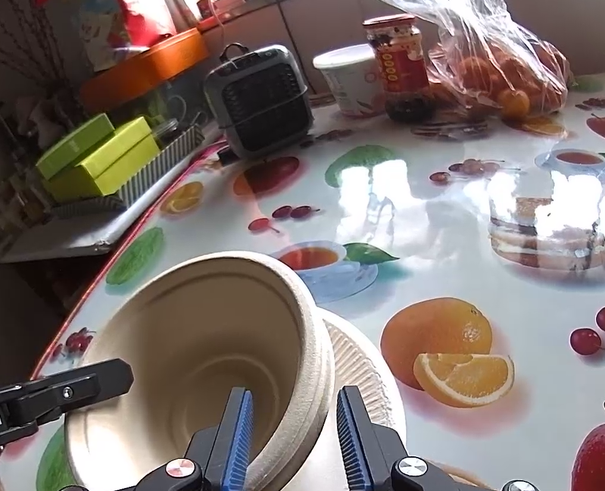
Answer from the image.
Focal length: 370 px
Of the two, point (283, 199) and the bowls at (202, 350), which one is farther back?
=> point (283, 199)
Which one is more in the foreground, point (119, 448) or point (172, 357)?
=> point (119, 448)
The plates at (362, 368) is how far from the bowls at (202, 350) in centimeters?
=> 8.5
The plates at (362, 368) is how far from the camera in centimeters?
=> 16.9
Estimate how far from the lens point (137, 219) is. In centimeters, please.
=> 55.8
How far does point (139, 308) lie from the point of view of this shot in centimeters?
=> 18.1
